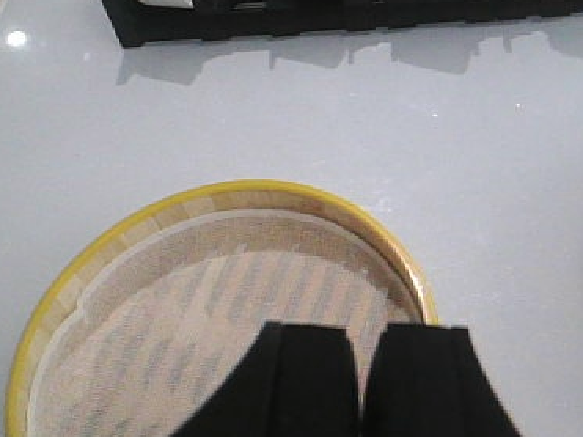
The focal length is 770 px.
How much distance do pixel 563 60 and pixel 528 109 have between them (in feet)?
0.185

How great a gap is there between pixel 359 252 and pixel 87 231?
199 mm

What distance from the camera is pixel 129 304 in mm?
465

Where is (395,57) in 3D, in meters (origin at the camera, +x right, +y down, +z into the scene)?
(0.080, -0.124, 0.588)

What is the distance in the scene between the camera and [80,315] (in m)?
0.454

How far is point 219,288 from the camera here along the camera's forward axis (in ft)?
1.516

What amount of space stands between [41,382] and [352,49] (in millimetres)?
332

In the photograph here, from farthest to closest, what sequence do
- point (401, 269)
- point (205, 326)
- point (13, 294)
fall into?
point (13, 294), point (205, 326), point (401, 269)

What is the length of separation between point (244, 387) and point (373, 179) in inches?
17.18

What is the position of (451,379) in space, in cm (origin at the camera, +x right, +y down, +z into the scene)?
(2.1, 2.1, 9.8)

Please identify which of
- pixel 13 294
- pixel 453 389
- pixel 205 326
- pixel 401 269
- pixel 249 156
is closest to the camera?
pixel 453 389

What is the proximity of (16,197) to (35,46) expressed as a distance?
6.23 inches

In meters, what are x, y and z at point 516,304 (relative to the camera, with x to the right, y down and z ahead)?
(0.134, 0.051, 0.450)

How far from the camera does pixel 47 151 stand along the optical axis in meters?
0.588

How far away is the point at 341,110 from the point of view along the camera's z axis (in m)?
0.565

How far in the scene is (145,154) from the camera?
1.872 feet

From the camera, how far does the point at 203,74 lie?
2.003ft

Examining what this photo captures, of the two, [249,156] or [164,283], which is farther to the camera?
[249,156]

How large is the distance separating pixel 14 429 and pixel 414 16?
403mm

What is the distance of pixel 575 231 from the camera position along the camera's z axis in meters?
0.472

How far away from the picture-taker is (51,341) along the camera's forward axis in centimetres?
43.9

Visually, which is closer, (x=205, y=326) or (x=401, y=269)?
(x=401, y=269)

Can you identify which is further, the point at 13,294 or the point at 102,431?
the point at 13,294
